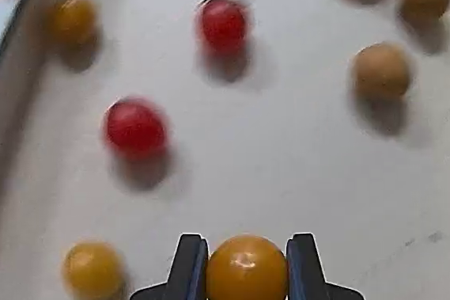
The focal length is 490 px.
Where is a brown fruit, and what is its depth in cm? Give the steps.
Pixel: (381, 66)
Edge pixels: (353, 71), (410, 71)
Size in pixels = 410 − 353 = 57 px
Actual size ≈ 2.3 cm
Distance = focal length × actual size ÷ size in pixels = 490 × 2.3 ÷ 57 = 19.8 cm
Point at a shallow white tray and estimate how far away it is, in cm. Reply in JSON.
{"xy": [416, 203], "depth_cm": 19.0}
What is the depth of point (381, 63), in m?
0.186
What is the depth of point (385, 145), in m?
0.197
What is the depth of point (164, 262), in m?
0.172
